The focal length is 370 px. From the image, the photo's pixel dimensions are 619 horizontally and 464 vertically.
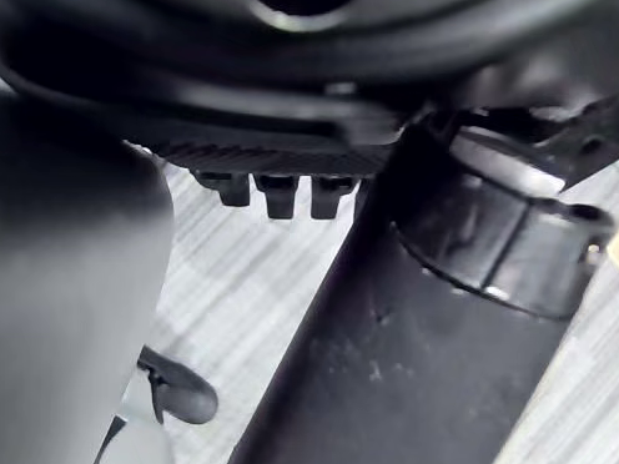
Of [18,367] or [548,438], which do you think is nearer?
[18,367]

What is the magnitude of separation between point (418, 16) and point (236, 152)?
3.9 centimetres

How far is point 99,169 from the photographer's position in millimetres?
93

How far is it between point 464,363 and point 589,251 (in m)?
0.03

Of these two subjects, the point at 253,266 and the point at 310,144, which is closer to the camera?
the point at 310,144

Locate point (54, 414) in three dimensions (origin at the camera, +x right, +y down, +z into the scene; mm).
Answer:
(-57, 41, 78)

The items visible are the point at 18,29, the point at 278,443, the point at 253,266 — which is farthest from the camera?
the point at 253,266

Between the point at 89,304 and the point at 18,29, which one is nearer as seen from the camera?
the point at 18,29

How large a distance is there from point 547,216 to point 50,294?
0.10 m

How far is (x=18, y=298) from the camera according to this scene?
0.230 ft

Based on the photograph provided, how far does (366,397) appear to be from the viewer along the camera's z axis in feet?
0.21

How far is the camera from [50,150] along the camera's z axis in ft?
0.27

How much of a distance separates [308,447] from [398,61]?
6.6 cm

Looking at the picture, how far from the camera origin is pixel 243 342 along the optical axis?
0.59 meters

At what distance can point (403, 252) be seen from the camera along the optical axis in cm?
6.5

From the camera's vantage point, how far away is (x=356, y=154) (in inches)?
2.71

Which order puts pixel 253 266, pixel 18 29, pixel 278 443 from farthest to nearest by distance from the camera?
pixel 253 266 > pixel 278 443 > pixel 18 29

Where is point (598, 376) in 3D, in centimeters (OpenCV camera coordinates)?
(59.6, 29.7, 74.3)

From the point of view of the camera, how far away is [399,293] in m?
0.06

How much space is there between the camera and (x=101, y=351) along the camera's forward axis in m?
0.09

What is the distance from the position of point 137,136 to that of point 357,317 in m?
0.05

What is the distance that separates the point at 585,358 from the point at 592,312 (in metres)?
0.10

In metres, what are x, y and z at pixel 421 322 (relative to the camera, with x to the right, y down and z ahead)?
(0.020, 0.016, 0.064)
